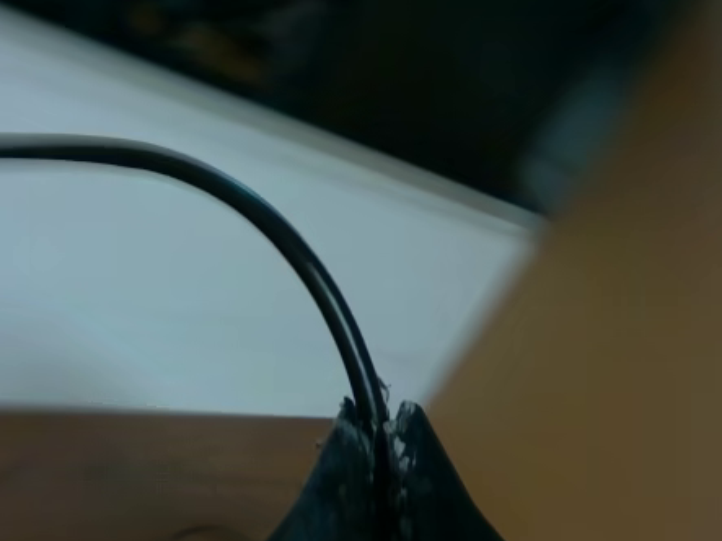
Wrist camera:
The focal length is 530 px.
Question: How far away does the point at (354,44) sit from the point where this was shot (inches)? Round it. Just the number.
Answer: 20

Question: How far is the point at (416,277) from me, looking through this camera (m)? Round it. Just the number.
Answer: 0.68

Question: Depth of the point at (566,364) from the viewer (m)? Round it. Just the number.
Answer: 0.65

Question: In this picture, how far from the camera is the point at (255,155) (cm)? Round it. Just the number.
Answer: 51

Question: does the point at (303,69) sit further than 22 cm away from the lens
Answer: Yes

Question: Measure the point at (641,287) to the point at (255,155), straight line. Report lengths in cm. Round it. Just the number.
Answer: 45

